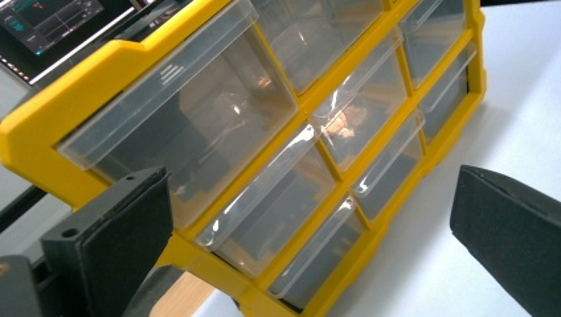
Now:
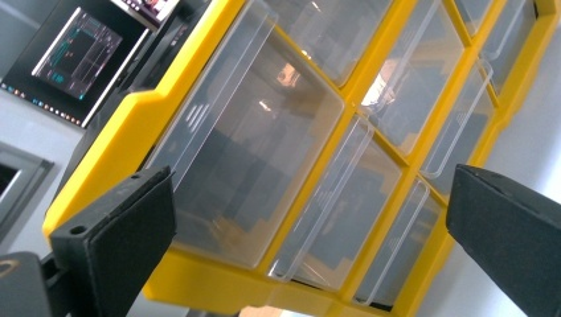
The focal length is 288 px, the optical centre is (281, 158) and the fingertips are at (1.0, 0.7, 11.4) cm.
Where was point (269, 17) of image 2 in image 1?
[250, 15]
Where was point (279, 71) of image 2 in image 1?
[254, 75]
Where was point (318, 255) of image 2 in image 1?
[244, 246]
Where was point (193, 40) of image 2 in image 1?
[184, 12]
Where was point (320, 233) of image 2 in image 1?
[250, 222]
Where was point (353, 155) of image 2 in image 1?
[296, 154]
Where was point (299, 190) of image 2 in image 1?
[240, 173]
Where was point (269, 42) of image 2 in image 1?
[249, 43]
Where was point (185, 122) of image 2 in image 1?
[159, 75]
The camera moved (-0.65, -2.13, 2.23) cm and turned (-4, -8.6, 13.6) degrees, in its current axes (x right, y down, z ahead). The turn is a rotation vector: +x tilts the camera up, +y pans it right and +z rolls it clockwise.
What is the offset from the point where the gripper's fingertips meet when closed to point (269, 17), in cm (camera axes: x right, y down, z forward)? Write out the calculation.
Match in image 1: (250, 15)
Lens distortion: small
With the camera's turn undone = (250, 15) rotated by (4, 8.6, -13.6) degrees = (257, -2)
Disparity in y = -2 - 17 = -19 px
Pixels from centre = -2 - 158 = -160 px
Depth = (focal length · move down - pixels from centre · move ahead) / disparity = (288 · (-2.13) - (-160) · 2.23) / (-19) = (-613.44 - (-356.8)) / (-19) = -256.64 / (-19) = 13.5 cm
Right of the camera = (x - centre x) · depth / focal length = (269 - 281) · 13.5 / 288 = -0.6 cm
Down from the camera = (y - centre y) · depth / focal length = (17 - 158) · 13.5 / 288 = -6.6 cm
Offset = (right, down, depth) - fingertips = (-0.6, -6.6, 13.5) - (1.0, 0.7, 11.4) = (-1.6, -7.3, 2.1) cm
If I closed now, would that point be between the fingertips? no
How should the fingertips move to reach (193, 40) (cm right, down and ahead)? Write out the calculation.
Match in image 1: (184, 12)
Lens distortion: small
With the camera's turn undone = (184, 12) rotated by (4, 8.6, -13.6) degrees = (194, 16)
Disparity in y = 16 - 40 = -24 px
Pixels from centre = 16 - 158 = -142 px
Depth = (focal length · move down - pixels from centre · move ahead) / disparity = (288 · (-2.13) - (-142) · 2.23) / (-24) = (-613.44 - (-316.66)) / (-24) = -296.78 / (-24) = 12.4 cm
Right of the camera = (x - centre x) · depth / focal length = (193 - 281) · 12.4 / 288 = -3.8 cm
Down from the camera = (y - centre y) · depth / focal length = (40 - 158) · 12.4 / 288 = -5.1 cm
Offset = (right, down, depth) - fingertips = (-3.8, -5.1, 12.4) - (1.0, 0.7, 11.4) = (-4.8, -5.8, 1.0) cm
If I closed now, would that point be between the fingertips? no
